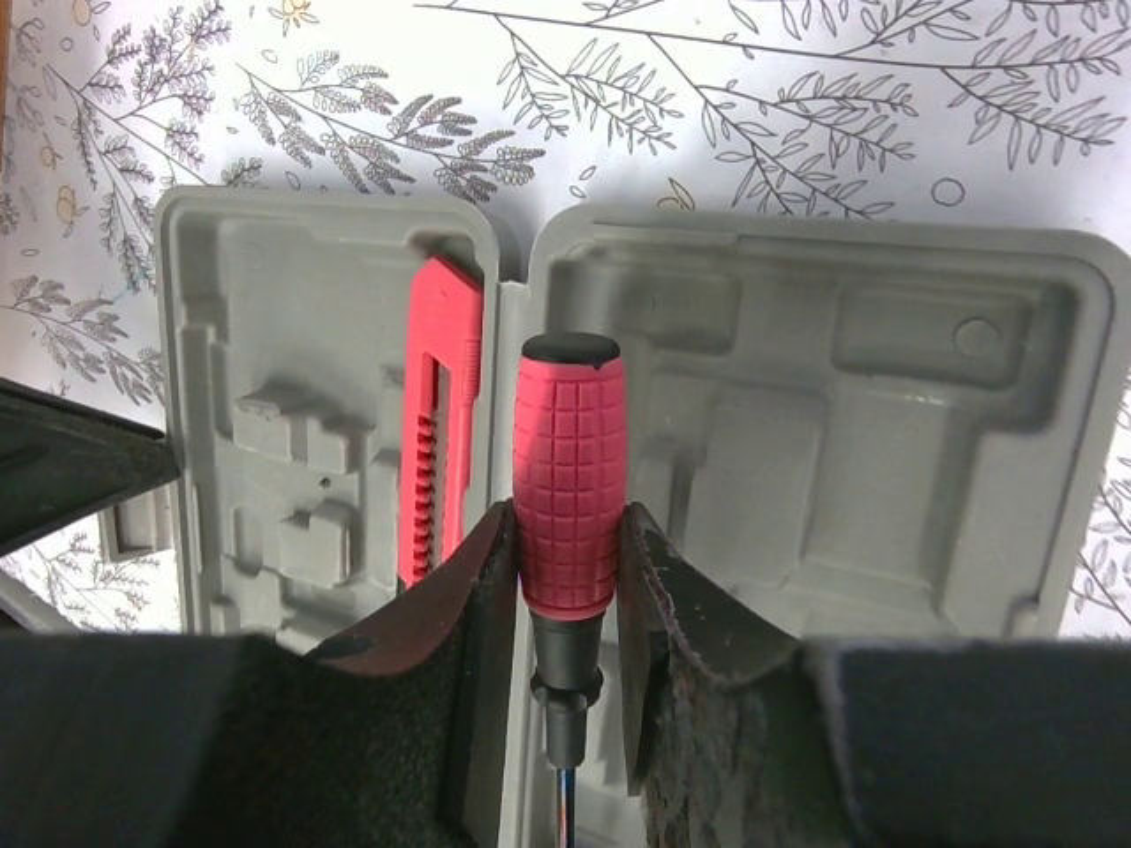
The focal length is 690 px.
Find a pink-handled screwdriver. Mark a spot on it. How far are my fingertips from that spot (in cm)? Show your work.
Where the fingertips would meet: at (568, 518), depth ≈ 14.9 cm
Pink-handled screwdriver: at (571, 424), depth ≈ 12.3 cm
Ahead = object depth - fingertip depth = 12.3 - 14.9 = -2.6 cm
Right of the fingertips ≈ 0.1 cm
Down from the fingertips ≈ -2.0 cm
Total distance = sqrt(ahead^2 + right^2 + down^2) = sqrt((-2.6)^2 + 0.1^2 + (-2.0)^2) = 3.3 cm
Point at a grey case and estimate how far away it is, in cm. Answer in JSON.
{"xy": [873, 405], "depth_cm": 15.3}
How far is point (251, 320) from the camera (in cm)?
22.8
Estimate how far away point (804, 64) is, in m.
0.155
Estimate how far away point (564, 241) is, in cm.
16.1
